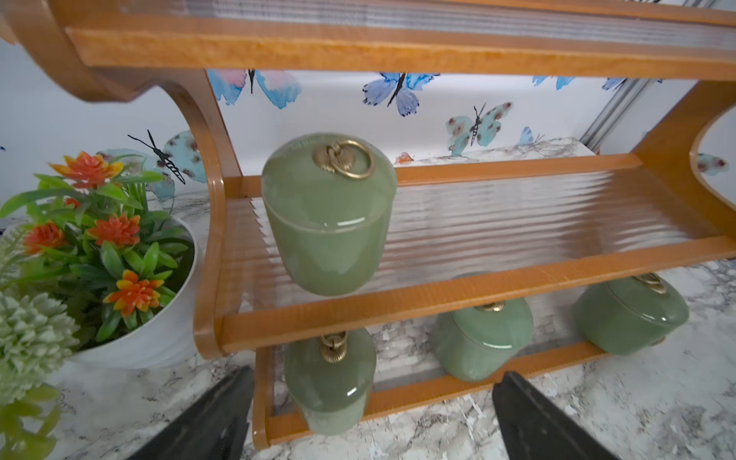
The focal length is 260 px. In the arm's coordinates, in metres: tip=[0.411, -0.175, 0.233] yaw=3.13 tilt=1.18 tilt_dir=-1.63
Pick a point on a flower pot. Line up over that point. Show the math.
Flower pot: at (151, 342)
Where the gripper would land: (349, 436)
Offset right in the picture ≈ -0.169 m
Offset up in the picture ≈ 0.050 m
Picture right, in the arm's axes = (cos(yaw), sin(yaw)) = (cos(3.13), sin(3.13)) = (-1.000, 0.012)
Picture up, in the arm's axes = (-sin(yaw), cos(yaw)) = (-0.012, -1.000)
Move = offset right × picture right + offset up × picture up = -0.169 × (-1.000, 0.012) + 0.050 × (-0.012, -1.000) = (0.168, -0.052) m
Goal = tip + move = (0.411, -0.175) + (0.168, -0.052) = (0.579, -0.227) m
Distance to move = √(0.168² + (-0.052)²) = 0.176 m
Lined up to begin with (within 0.02 m)? 0.176 ≥ 0.02, so no
